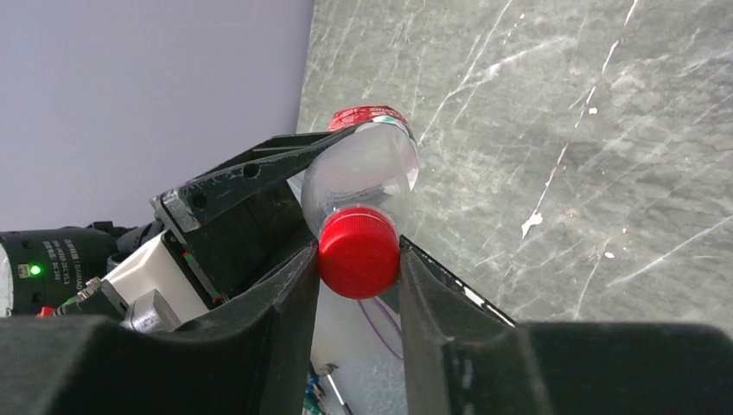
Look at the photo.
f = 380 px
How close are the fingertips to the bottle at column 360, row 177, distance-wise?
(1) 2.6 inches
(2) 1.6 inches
1
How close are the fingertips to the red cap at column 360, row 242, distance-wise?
0.6 inches
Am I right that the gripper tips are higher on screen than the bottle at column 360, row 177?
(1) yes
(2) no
2
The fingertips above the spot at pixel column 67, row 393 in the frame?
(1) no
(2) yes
2
